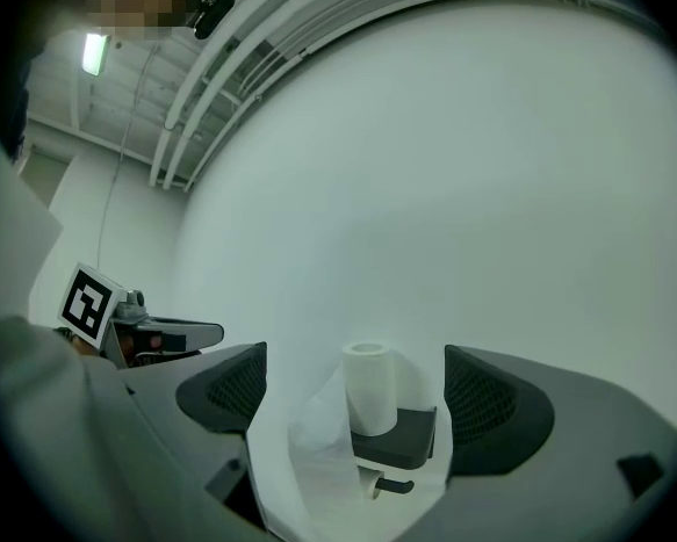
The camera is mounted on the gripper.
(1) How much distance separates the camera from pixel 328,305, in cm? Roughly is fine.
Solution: I'd estimate 29 cm.
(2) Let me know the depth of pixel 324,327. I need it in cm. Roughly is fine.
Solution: I'd estimate 29 cm.
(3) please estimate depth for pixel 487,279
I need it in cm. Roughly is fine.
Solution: The camera is 17 cm from pixel 487,279.
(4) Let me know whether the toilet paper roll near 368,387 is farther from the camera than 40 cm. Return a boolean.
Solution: false
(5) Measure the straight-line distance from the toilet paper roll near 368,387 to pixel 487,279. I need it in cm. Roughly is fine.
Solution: I get 19 cm.
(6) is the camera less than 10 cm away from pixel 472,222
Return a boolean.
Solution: false
